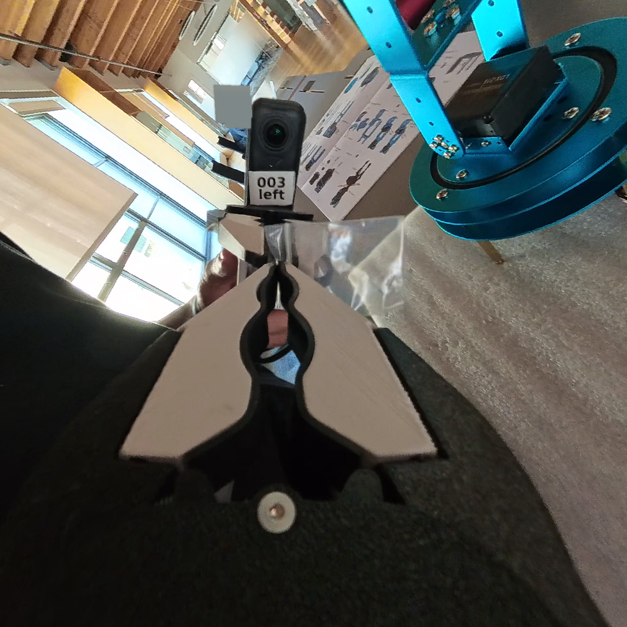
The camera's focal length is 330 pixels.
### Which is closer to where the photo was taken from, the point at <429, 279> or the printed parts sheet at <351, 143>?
That would be the point at <429, 279>.

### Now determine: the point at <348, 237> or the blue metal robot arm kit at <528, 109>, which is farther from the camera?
The blue metal robot arm kit at <528, 109>.

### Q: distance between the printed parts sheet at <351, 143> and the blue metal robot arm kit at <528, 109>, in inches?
15.8 inches

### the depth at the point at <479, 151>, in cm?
Roughly 19.6 centimetres from the viewpoint.

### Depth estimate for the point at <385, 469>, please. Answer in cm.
The camera is 6.5 centimetres from the point at <385, 469>.

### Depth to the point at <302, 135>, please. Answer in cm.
It's about 25.8 centimetres away.

